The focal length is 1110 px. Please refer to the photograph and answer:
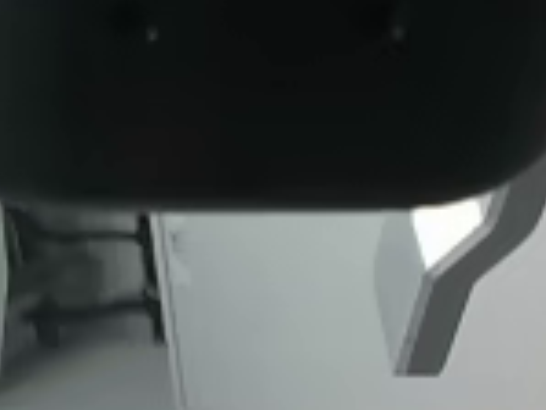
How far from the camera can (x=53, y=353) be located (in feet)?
7.307

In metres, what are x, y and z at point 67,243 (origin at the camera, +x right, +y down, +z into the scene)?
(-0.405, 0.074, 2.181)

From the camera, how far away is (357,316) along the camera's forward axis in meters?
1.677

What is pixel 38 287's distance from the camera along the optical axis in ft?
7.120

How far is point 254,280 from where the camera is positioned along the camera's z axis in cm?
175.8

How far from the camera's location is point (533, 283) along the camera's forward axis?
1.516 metres

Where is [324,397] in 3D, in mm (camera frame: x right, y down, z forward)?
(82, 305, 1776)

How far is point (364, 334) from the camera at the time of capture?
1.687 meters

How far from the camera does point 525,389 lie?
1586 mm

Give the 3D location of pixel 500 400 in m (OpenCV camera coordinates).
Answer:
(0.317, 0.278, 1.614)

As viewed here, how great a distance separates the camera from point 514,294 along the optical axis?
1538 mm

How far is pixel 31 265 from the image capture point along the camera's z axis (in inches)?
85.88
